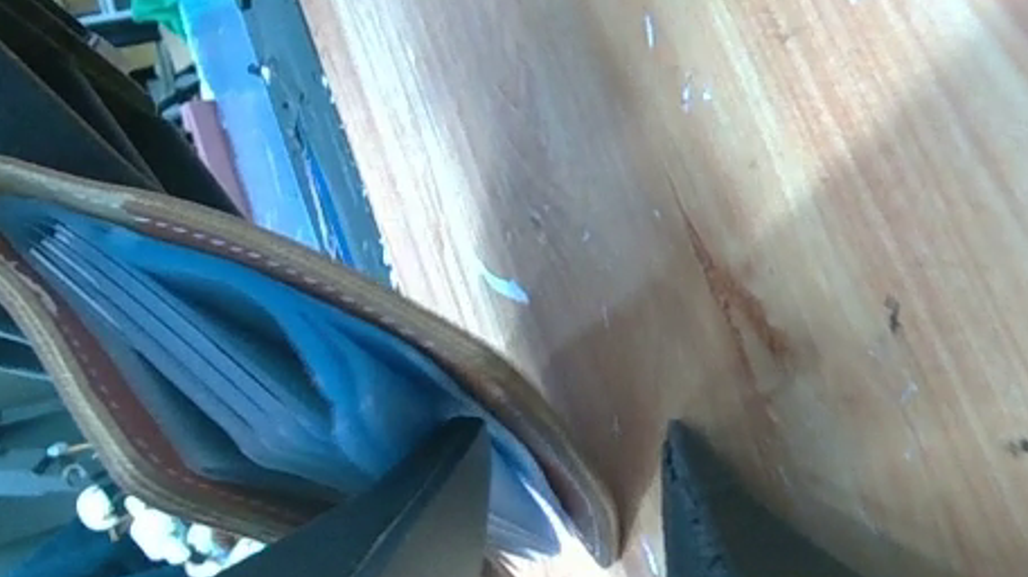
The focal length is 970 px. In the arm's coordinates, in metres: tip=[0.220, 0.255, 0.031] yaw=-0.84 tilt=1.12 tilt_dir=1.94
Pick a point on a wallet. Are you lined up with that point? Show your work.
Wallet: at (258, 375)
Spot straight below the gripper: (565, 440)
Gap right in the picture ~ -0.007 m
Gap up in the picture ~ 0.020 m
Picture right, in the arm's axes = (cos(yaw), sin(yaw)) = (cos(-0.84), sin(-0.84)) = (0.667, -0.745)
Picture up, in the arm's axes = (-sin(yaw), cos(yaw)) = (0.745, 0.667)
Move = gap right * picture right + gap up * picture up = -0.007 * (0.667, -0.745) + 0.020 * (0.745, 0.667) = (0.010, 0.019) m
Target = tip + move = (0.220, 0.255) + (0.010, 0.019) = (0.230, 0.274) m
Length of the move = sqrt(0.010**2 + 0.019**2) = 0.021 m
Lined up (within 0.02 m)? 0.021 >= 0.02, so no
